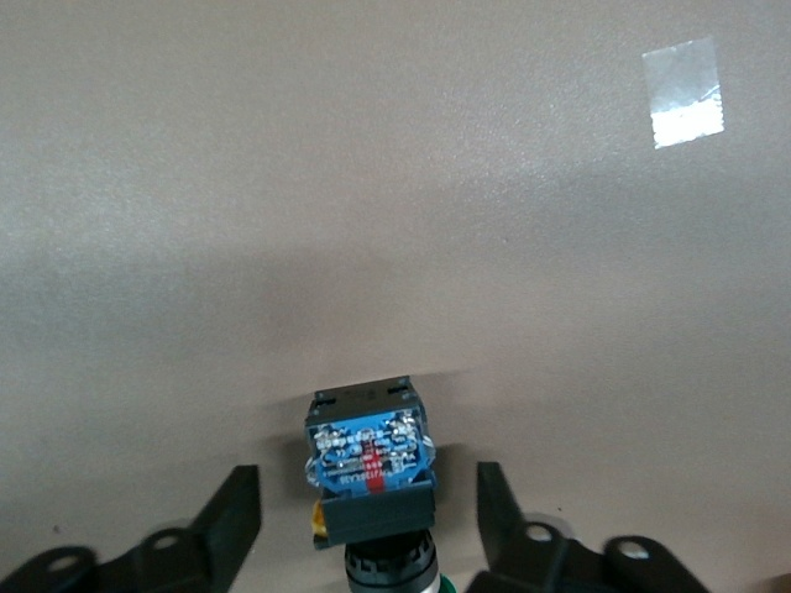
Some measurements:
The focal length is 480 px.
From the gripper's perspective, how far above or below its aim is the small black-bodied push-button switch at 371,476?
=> Up 14 millimeters
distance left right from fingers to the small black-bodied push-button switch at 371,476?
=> Right 2 millimeters
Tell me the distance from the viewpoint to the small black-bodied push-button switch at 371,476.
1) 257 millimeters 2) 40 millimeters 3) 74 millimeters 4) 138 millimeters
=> 4)
